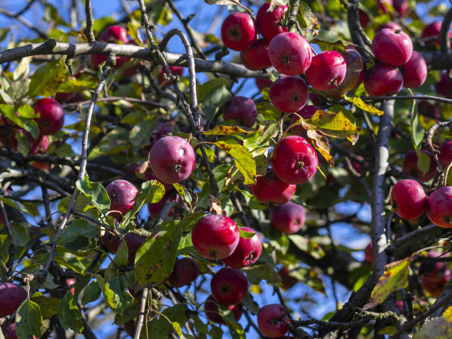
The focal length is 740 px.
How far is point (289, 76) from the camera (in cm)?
56.8
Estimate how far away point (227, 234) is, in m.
0.51
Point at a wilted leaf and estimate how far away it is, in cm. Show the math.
Pixel: (390, 281)
Endpoints: (367, 308), (415, 253)
Apparent span = sqrt((415 - 367)^2 + (308 - 253)^2) = 73 px
Actual span ≈ 4.9 cm
Distance from the camera = focal length * actual span / apparent span = 740 * 4.9 / 73 = 49.7 cm
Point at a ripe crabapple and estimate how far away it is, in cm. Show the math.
Pixel: (215, 236)
Endpoints: (192, 239), (238, 234)
Apparent span = sqrt((238 - 192)^2 + (239 - 234)^2) = 46 px
Actual span ≈ 3.2 cm
Distance from the camera = focal length * actual span / apparent span = 740 * 3.2 / 46 = 51.5 cm
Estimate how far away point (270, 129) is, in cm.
54.7
